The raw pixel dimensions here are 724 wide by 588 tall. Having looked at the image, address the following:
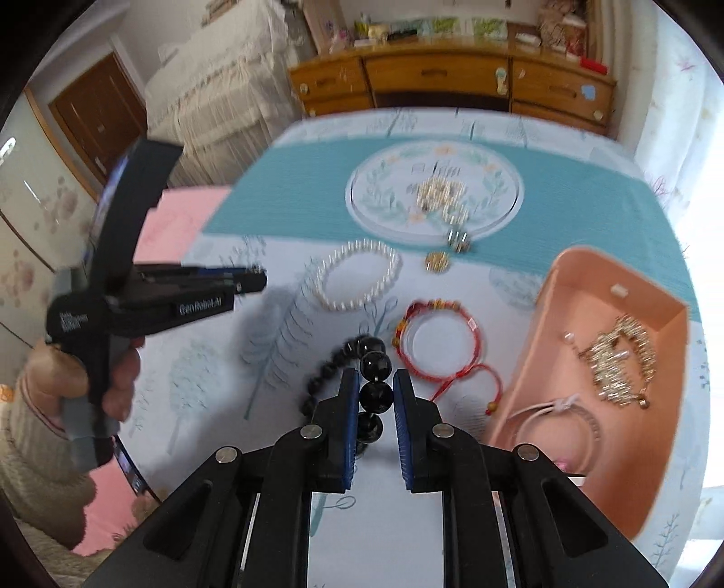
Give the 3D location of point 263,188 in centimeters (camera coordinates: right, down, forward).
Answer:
(-16.7, -18.6, 36.7)

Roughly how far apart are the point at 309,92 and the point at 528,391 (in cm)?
123.4

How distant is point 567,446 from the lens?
136 millimetres

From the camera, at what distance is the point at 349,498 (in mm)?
157

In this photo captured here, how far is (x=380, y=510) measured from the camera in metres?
0.15

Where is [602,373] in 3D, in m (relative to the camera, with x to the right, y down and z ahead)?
(0.161, 0.044, 0.142)

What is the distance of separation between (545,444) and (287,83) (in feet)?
4.70

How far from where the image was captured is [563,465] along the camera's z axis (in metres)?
0.13

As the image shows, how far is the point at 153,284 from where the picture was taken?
0.10m

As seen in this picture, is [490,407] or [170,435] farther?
[170,435]

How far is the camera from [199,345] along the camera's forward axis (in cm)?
25.1

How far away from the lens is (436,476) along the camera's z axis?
64 mm

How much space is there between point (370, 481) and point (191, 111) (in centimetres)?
174.8

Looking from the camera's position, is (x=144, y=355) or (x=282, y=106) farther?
(x=282, y=106)

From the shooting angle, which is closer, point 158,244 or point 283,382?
point 283,382

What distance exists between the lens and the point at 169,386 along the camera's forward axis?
236mm

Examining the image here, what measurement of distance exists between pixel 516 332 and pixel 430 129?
34.1 cm

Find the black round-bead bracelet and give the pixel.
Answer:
[369,382]

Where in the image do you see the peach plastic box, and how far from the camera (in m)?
[534, 335], 0.139 m
